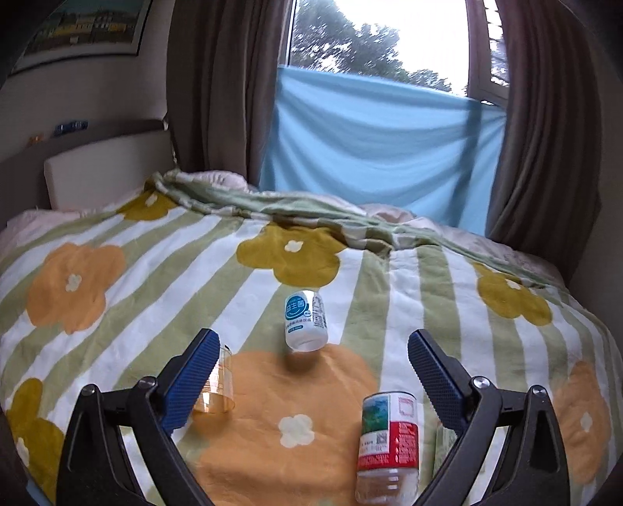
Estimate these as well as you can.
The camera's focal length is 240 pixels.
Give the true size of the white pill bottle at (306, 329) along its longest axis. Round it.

0.09 meters

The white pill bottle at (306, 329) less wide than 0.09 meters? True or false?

true

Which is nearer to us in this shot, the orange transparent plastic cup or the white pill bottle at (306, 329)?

the orange transparent plastic cup

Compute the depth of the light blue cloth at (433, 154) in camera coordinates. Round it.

0.86 meters

